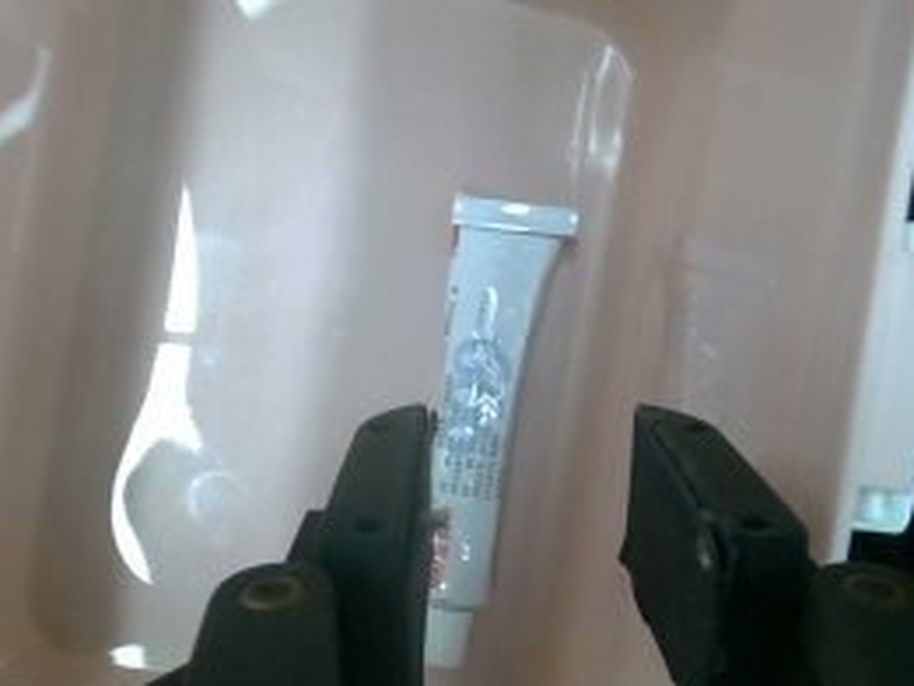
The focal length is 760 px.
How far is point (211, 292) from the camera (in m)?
0.216
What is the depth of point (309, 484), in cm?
22.1
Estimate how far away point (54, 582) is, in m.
0.213
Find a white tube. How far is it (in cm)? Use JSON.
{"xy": [513, 232], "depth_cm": 22.1}
